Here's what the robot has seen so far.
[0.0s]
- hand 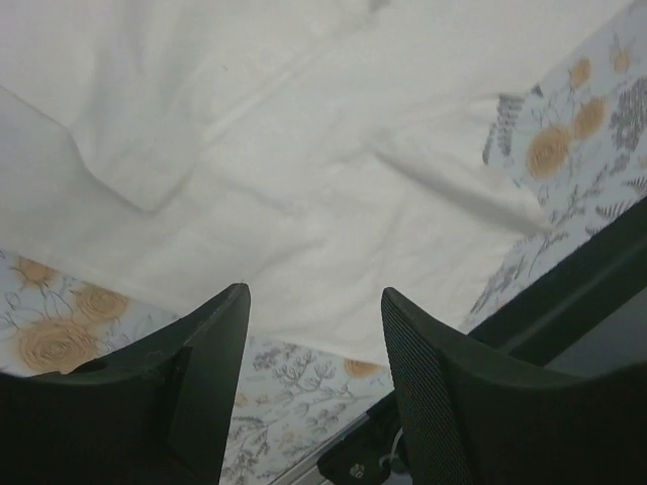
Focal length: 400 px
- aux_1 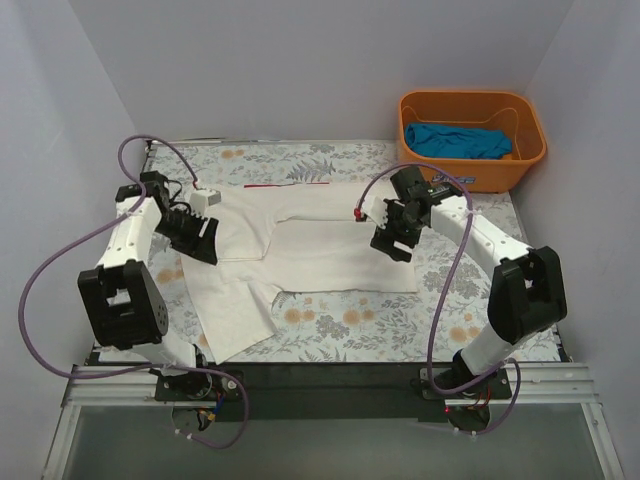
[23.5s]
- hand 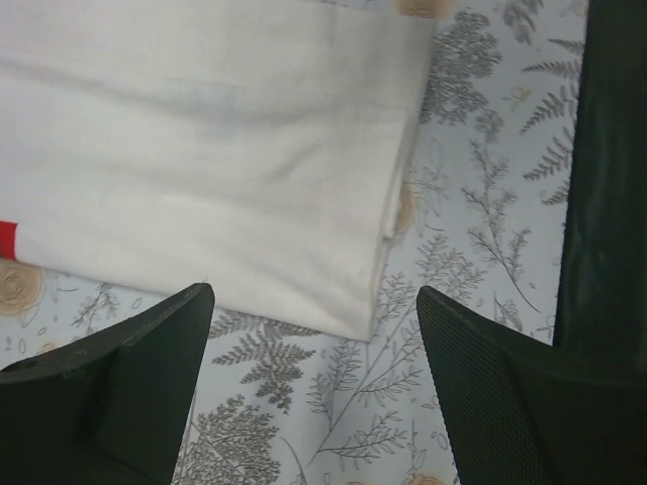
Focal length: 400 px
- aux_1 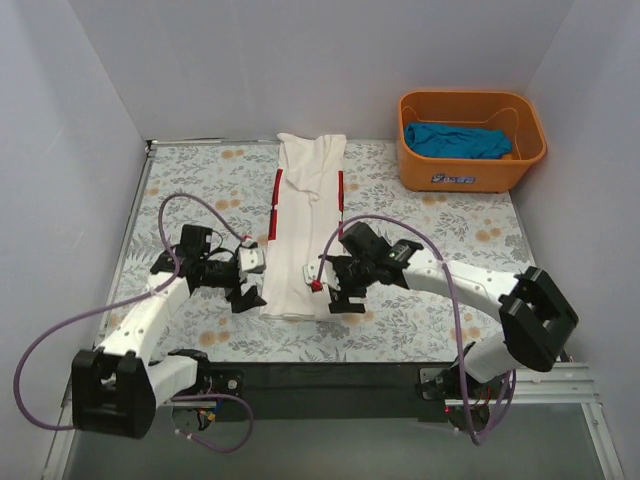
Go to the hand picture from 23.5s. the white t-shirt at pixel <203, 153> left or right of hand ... left
